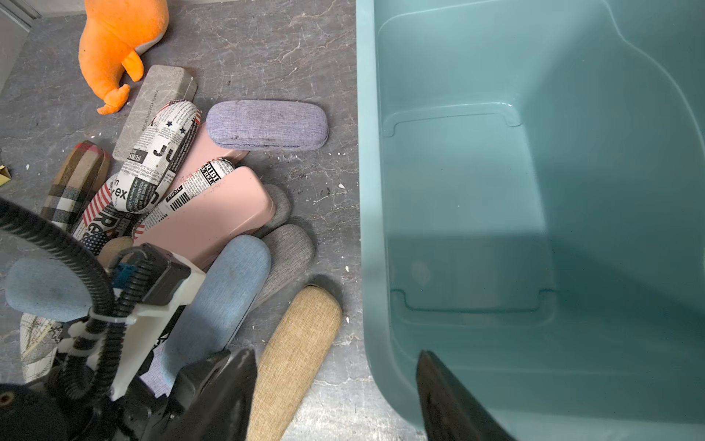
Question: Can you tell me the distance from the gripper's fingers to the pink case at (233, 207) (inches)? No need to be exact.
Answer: Approximately 9 in.

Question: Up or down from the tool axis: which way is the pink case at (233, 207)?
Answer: Shift down.

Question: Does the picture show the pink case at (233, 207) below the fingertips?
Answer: No.

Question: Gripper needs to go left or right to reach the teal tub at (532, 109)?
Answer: Pretty sure it's right.

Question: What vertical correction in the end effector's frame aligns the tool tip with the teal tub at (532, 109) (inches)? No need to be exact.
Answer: The gripper should go 3 in up.

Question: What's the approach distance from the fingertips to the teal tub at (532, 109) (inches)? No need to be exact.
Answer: Around 10 in to go.

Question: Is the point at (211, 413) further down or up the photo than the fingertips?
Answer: The point at (211, 413) is further down in the photo.

